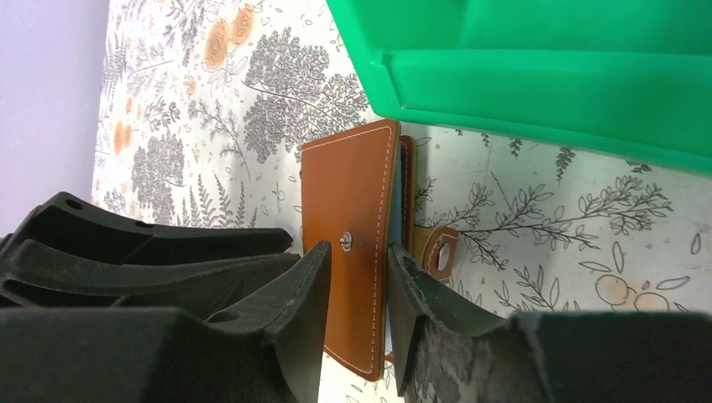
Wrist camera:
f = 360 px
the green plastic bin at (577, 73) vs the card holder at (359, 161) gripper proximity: the card holder
